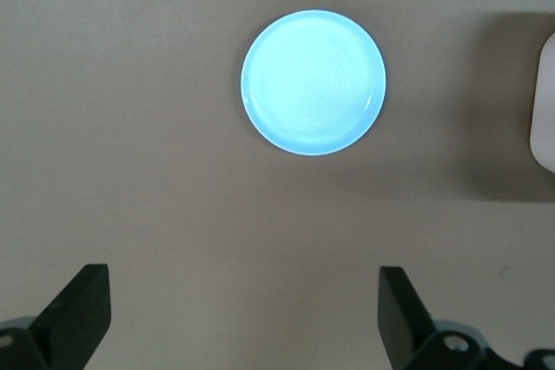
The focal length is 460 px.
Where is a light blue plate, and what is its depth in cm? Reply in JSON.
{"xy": [314, 73], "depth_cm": 59.6}
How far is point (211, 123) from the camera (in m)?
0.606
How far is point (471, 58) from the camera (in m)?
0.603
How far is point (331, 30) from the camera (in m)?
0.586
